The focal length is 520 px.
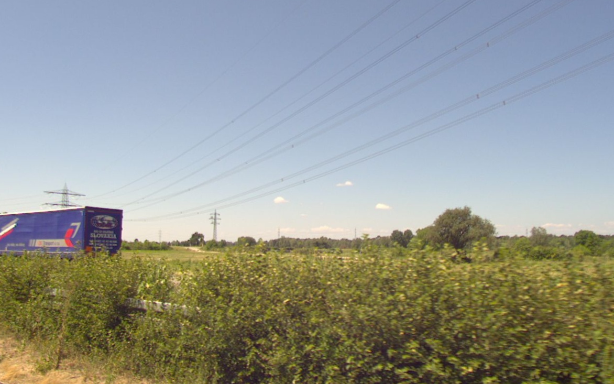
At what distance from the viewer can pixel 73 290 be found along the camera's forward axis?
7096 mm

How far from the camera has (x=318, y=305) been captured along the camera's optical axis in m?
14.6

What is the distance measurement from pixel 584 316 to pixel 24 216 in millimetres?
39420

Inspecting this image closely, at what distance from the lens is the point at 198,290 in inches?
244

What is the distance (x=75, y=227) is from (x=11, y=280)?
25158 millimetres

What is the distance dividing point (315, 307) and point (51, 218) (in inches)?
1019

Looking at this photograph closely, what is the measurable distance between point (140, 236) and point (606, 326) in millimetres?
30546

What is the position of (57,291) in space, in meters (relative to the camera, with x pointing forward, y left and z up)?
(7.15, 3.53, -1.36)

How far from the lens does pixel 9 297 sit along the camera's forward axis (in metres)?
7.56

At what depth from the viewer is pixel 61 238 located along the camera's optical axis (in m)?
32.3

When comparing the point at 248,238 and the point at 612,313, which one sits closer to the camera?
the point at 612,313

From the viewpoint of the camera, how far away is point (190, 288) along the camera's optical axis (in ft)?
20.3

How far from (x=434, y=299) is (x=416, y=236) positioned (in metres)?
1.01

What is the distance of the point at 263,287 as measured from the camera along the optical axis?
5036 mm

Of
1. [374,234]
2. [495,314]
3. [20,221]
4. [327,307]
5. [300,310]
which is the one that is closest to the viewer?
[495,314]

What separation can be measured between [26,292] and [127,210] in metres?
23.7

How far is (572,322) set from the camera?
308cm

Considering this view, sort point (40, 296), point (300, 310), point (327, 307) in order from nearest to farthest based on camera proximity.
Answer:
point (40, 296)
point (300, 310)
point (327, 307)

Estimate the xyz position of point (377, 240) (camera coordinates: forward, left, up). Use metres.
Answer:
(4.46, -0.60, -0.40)

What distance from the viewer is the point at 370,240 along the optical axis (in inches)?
168

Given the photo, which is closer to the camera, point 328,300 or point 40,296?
point 40,296

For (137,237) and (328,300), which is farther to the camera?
(137,237)

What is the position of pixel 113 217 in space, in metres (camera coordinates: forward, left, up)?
(29.84, 11.24, -1.43)
